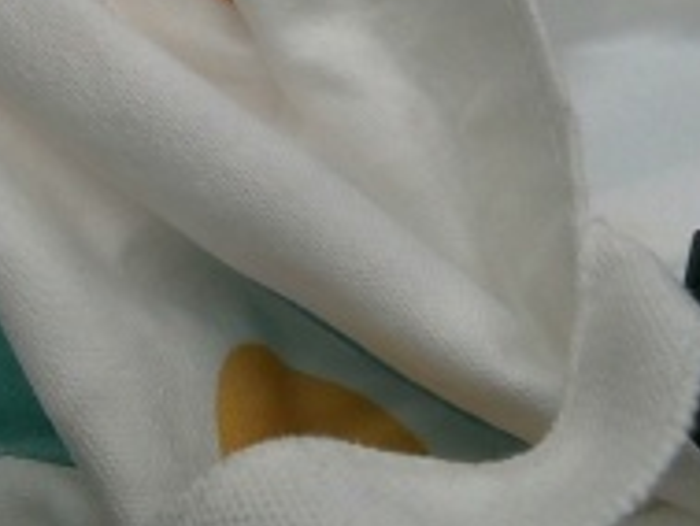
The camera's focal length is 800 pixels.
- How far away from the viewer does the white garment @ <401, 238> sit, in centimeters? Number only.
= 12.1
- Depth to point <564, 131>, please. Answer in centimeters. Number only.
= 10.8
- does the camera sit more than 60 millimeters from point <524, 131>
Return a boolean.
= True
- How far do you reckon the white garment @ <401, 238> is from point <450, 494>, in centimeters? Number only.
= 5.1
